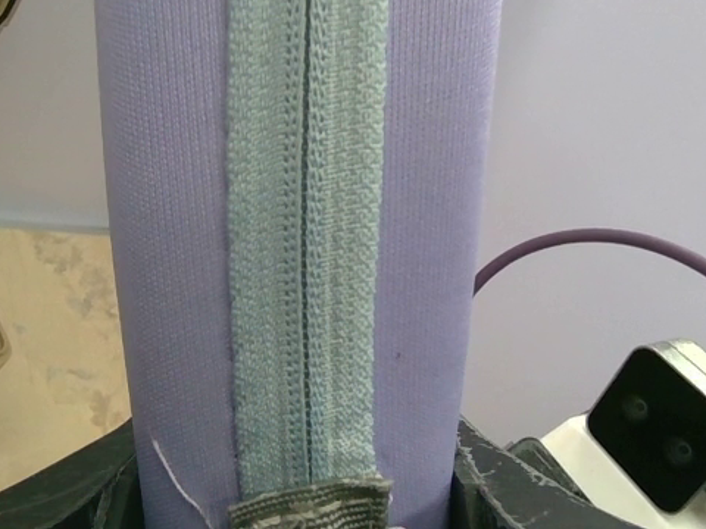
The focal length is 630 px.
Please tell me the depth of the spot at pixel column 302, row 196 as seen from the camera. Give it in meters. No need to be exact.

The depth is 0.07 meters.

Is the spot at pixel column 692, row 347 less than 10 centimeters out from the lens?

No.

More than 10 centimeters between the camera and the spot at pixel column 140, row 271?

No.

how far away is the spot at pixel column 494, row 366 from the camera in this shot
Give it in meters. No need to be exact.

Close to 0.89 meters.

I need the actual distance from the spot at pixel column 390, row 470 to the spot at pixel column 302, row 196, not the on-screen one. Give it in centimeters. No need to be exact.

roughly 4 centimeters

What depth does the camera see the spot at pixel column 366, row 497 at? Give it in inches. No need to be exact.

Estimated at 3 inches.

